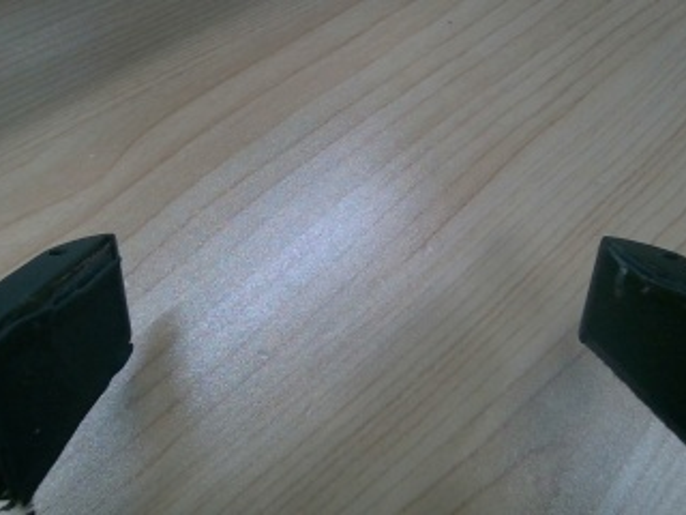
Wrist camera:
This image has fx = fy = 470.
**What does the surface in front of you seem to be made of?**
Wood or wood-look laminate

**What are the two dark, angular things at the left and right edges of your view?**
My gripper's fingers

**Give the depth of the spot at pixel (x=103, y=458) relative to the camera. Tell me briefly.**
Close to 9.8 cm.

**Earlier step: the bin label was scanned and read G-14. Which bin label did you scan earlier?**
G-14

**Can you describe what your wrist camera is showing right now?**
I see a pale surface with a wood-grain pattern running diagonally, with a soft patch of glare near the middle. Two dark gripper fingers come in from the left and right edges, held apart. There is no separate object between them.

